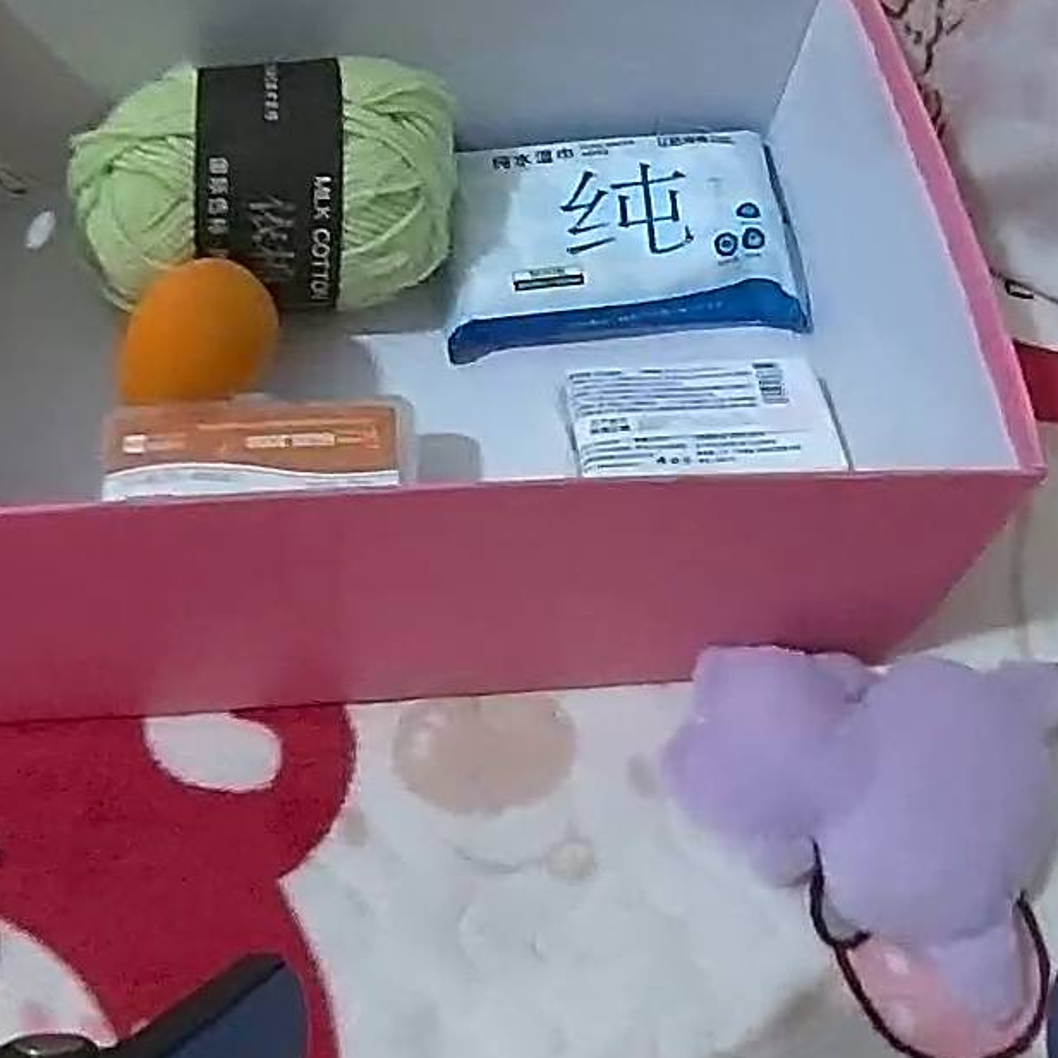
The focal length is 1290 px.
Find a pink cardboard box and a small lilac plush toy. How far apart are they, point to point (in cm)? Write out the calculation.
Pink cardboard box: pixel (33, 26), depth ≈ 31.6 cm
Small lilac plush toy: pixel (911, 785), depth ≈ 31.6 cm
Gap across the image ≈ 33.4 cm
Depth gap = 31.6 − 31.6 = 0.0 cm
Distance = √(gap across the image² + depth gap²) = √(33.4² + 0.0²) = 33.4 cm
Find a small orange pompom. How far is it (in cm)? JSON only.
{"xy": [205, 322], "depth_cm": 31.6}
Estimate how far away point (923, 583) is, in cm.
31.8
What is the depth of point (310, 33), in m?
0.345
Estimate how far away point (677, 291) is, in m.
0.382
